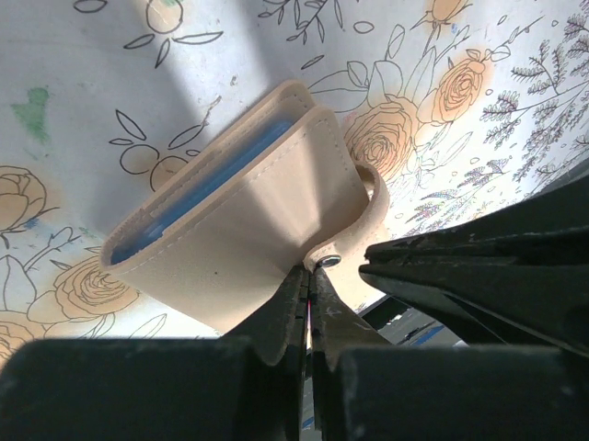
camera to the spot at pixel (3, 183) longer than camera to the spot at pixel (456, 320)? Nope.
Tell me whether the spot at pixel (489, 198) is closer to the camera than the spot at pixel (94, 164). Nope.
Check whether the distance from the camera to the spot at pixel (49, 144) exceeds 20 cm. Nope.
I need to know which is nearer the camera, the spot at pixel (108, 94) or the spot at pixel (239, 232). The spot at pixel (108, 94).
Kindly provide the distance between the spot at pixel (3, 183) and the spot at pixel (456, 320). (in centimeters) Around 12.4 cm.
